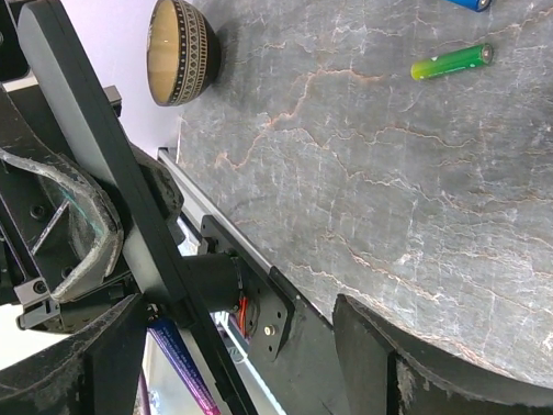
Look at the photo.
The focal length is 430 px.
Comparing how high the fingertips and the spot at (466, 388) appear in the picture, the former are higher.
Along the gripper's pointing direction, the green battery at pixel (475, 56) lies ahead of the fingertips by 0.13m.
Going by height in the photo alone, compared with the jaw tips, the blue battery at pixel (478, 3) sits higher.
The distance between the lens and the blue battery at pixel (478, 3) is 0.21m.
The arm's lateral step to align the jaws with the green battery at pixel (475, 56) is 0.12m right.
